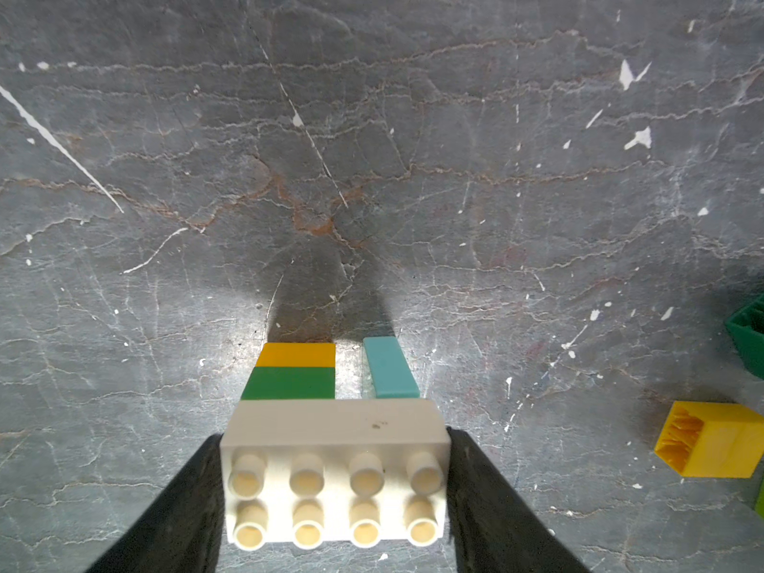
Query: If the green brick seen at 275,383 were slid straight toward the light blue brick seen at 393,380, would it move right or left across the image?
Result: right
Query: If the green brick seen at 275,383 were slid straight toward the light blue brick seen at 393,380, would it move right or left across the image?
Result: right
